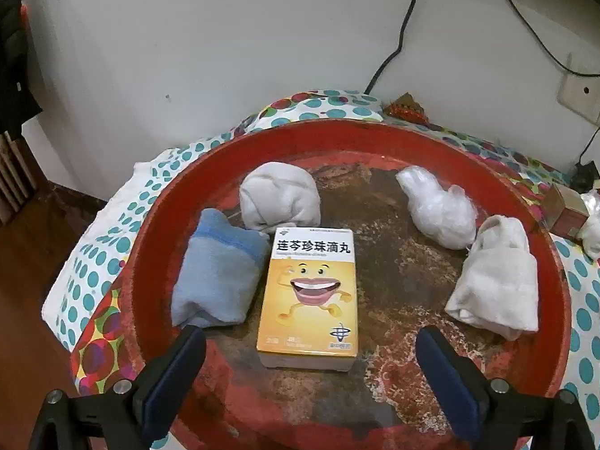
To be in the horizontal centre of the wrist-camera image, the white plastic bag at (440, 209) would need to be nudged to the left.
Which way the blue sock moves to reach the white plastic bag at (440, 209), left or right in the image: right.
In the image, the blue sock is, relative to the white cloth at (498, 279), on the left.
compared to the yellow medicine box at (310, 297), the white cloth at (498, 279) is more to the right in this shot.
Considering only the image's vertical axis, the way the white plastic bag at (440, 209) lies from the yellow medicine box at (310, 297) is up.
the on-screen vertical direction for getting the white cloth at (498, 279) to the white plastic bag at (440, 209) is up
